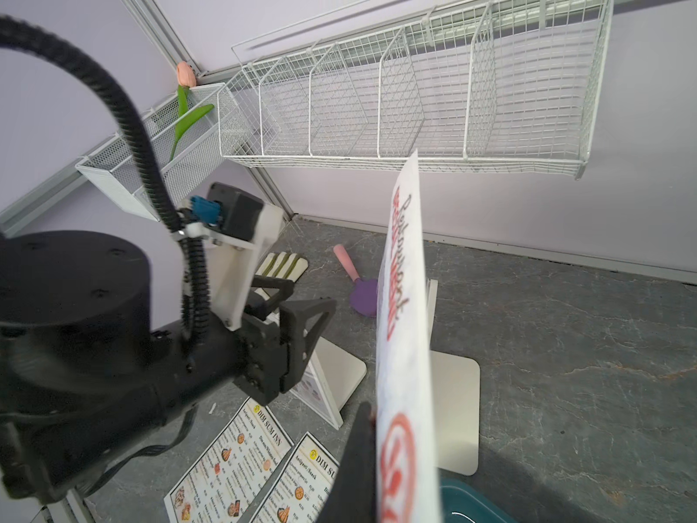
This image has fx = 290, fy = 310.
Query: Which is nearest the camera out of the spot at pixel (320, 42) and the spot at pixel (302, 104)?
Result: the spot at pixel (320, 42)
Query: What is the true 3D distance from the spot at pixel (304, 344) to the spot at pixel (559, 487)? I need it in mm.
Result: roughly 365 mm
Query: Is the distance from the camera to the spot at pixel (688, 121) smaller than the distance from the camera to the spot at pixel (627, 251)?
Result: yes
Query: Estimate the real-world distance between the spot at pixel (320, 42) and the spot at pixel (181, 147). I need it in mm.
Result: roughly 369 mm
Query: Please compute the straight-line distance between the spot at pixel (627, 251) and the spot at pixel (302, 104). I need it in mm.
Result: roughly 627 mm
